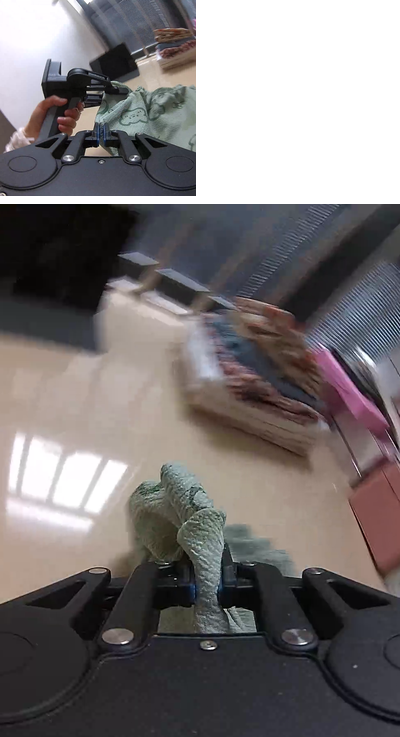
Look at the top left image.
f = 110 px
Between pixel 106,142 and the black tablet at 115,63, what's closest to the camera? pixel 106,142
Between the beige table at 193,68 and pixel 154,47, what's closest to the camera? the beige table at 193,68
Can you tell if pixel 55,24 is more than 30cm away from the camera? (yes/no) yes
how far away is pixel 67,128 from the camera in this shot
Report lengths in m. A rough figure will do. around 0.16m
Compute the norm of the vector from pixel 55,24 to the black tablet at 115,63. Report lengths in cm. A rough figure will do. around 53cm
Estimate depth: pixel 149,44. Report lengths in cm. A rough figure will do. around 67cm
